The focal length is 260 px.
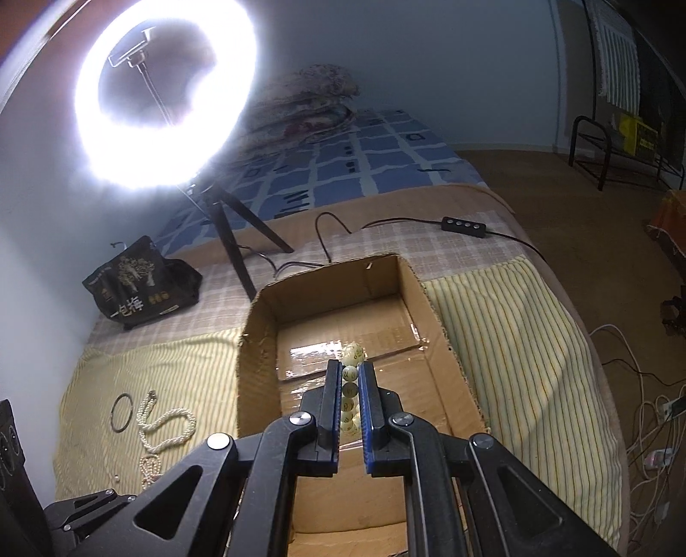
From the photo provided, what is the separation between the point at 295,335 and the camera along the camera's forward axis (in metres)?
0.30

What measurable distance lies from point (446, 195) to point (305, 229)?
0.885ft

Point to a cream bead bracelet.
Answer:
[353, 364]

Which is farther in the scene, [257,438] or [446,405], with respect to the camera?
[446,405]

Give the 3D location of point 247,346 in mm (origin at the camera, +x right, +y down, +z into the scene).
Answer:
(-95, 48, 243)

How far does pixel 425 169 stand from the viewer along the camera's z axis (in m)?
0.55

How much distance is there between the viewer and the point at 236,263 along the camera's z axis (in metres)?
0.35

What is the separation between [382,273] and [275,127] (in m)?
0.91

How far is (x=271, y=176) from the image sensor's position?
29.61 inches

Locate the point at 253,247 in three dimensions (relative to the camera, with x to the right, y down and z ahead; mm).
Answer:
(-171, -95, 466)

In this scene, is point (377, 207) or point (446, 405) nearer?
point (446, 405)

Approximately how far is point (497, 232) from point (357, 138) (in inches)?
28.20

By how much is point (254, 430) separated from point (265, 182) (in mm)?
727

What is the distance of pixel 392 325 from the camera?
28.1cm

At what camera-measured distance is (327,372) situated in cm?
11.0

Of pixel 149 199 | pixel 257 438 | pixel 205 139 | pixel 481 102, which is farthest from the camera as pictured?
pixel 481 102

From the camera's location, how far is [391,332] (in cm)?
27.6

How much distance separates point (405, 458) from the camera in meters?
0.07
